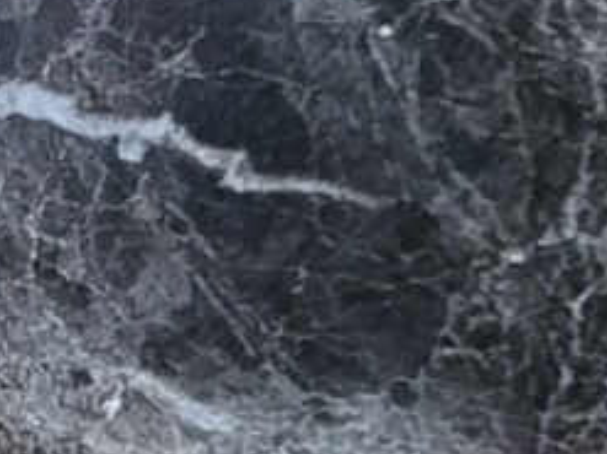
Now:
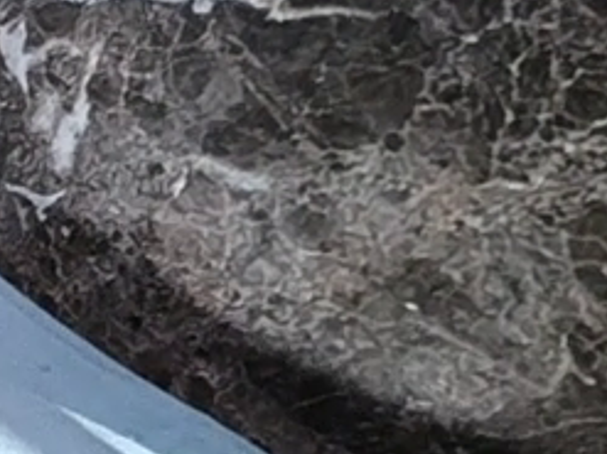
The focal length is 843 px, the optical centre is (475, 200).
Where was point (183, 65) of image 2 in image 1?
[107, 235]
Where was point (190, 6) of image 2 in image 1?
[114, 147]
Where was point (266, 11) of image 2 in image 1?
[219, 172]
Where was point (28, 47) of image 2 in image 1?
out of view
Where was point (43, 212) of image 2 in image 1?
out of view
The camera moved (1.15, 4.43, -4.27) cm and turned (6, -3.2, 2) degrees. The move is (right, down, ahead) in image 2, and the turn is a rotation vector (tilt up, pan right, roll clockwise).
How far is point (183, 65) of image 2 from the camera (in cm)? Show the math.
In image 1: (107, 235)
Lens distortion: too large to triangulate
Depth ≈ 15.4 cm
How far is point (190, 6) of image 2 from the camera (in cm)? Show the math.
In image 1: (114, 147)
Lens distortion: too large to triangulate
Depth ≈ 15.7 cm
